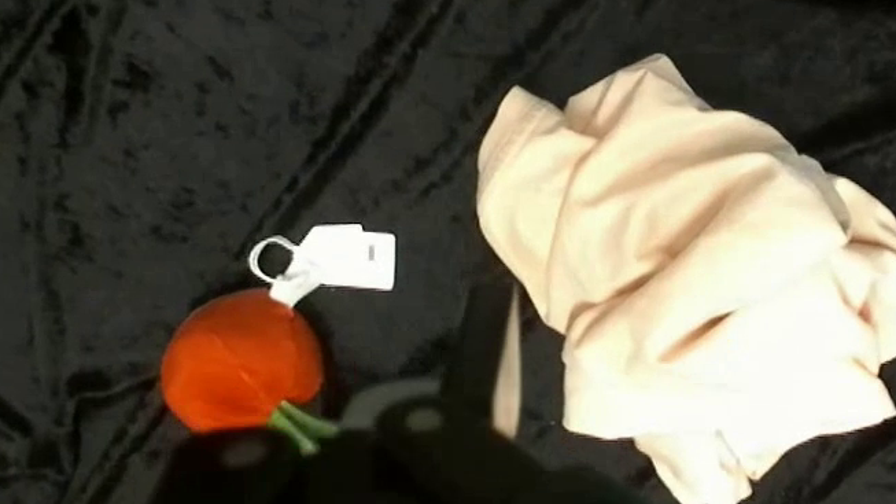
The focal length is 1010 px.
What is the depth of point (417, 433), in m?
0.112
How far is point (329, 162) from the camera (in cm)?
53.2
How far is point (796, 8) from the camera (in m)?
0.516
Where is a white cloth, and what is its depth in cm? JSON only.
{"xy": [733, 286], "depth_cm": 47.3}
